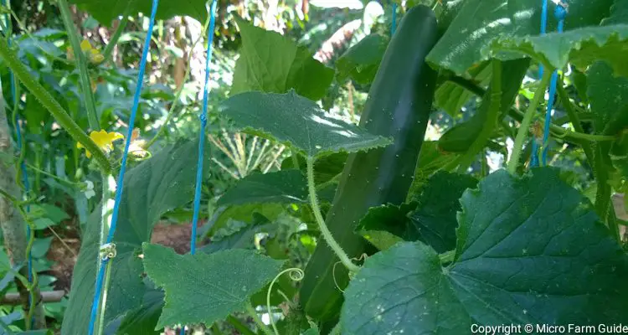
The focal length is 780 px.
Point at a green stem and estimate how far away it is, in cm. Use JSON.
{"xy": [177, 95], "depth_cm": 54.9}
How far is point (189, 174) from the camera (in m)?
0.529
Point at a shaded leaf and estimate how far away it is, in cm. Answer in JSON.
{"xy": [131, 233], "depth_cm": 54.6}
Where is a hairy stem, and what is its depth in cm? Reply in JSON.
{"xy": [322, 221], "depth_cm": 44.4}
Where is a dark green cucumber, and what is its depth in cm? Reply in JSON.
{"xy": [381, 164], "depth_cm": 50.2}
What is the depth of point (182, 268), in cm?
42.6
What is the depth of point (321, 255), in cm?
49.9
